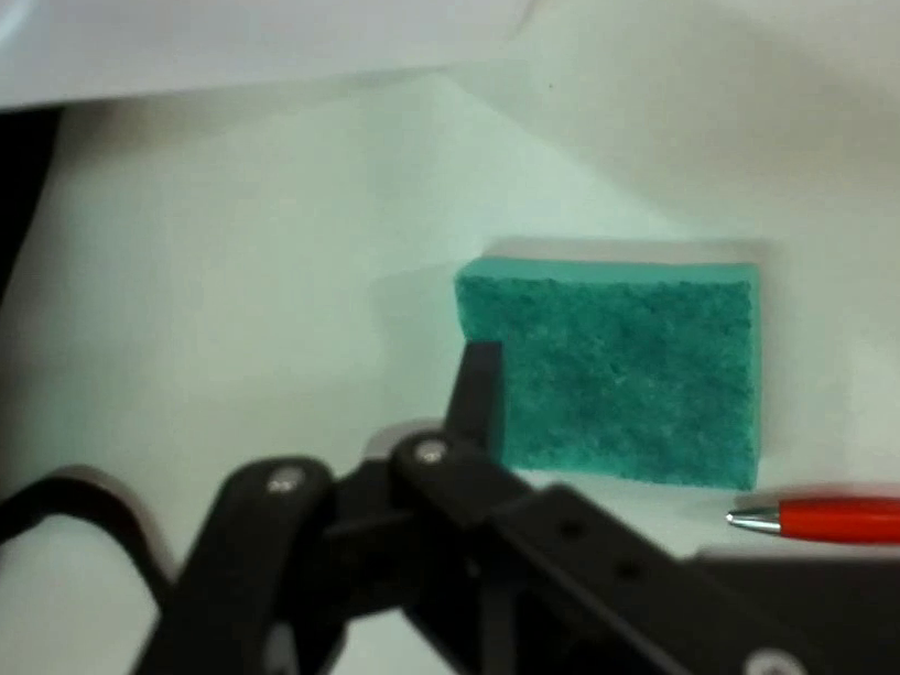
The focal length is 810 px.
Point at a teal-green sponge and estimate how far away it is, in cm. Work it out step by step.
Position in the image: (639, 377)
Endpoints: (604, 472), (609, 262)
Size in the image = sqrt((609 - 604)^2 + (472 - 262)^2) = 210 px
True size ≈ 6.0 cm
Depth = focal length * true size / size in the image = 810 * 6.0 / 210 = 23.1 cm
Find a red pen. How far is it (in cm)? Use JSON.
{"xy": [853, 522], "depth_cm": 22.1}
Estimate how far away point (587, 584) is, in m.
0.083
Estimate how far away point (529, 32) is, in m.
0.218
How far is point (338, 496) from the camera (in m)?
0.111
